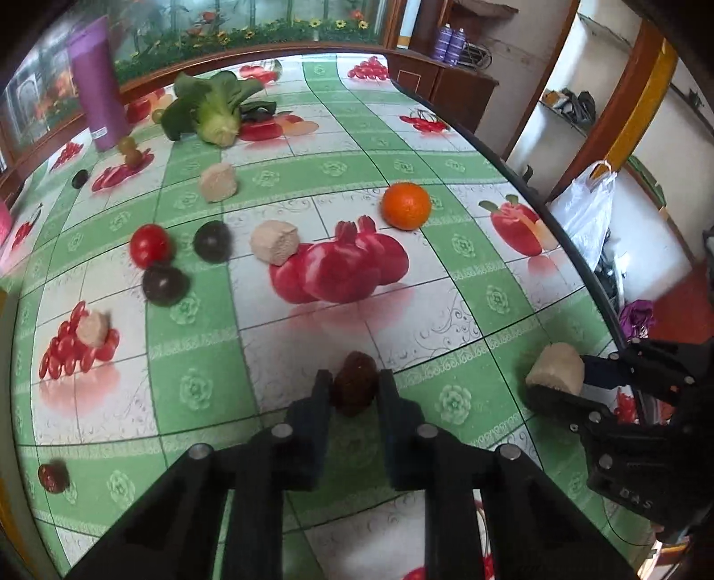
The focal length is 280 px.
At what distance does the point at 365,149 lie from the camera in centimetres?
23.7

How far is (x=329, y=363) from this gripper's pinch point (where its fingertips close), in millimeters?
15

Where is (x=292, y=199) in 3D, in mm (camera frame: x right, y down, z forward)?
(-44, -80, 190)

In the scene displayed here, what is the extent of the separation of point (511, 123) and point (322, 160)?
140.8 centimetres

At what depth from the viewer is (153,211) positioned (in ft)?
0.554

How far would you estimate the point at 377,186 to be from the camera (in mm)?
210

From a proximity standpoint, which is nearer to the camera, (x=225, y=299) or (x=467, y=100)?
(x=225, y=299)

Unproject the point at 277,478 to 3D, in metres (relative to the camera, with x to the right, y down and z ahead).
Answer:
(-0.020, 0.045, 0.060)

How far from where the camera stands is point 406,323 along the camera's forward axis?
15.3cm

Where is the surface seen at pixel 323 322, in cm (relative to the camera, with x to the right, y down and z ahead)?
(-1.6, 0.8, 14.7)

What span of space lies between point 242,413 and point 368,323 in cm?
8.2

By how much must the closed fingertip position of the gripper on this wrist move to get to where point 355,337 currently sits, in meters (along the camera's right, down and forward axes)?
(0.002, -0.019, 0.015)

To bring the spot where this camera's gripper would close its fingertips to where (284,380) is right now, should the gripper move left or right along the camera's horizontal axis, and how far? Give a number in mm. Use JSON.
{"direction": "left", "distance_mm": 34}

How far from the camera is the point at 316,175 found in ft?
0.679

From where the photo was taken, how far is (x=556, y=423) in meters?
0.109

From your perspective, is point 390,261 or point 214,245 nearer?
point 214,245

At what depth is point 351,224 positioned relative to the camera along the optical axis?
7.24 inches

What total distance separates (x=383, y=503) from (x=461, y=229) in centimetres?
19.4

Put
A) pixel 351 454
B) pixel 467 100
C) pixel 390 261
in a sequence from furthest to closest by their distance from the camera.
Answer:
pixel 467 100 > pixel 390 261 > pixel 351 454

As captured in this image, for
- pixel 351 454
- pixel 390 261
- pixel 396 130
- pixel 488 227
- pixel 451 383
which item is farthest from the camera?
pixel 396 130

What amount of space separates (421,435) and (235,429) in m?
0.089

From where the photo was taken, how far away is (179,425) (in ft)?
0.355

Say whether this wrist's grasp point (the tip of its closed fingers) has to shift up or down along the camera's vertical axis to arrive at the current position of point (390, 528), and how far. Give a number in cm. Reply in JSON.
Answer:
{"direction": "down", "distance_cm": 7.1}

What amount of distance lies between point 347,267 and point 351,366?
0.225 feet

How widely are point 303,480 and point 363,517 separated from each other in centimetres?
6.8

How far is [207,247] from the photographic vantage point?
141 millimetres

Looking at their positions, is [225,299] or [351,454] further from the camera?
[225,299]
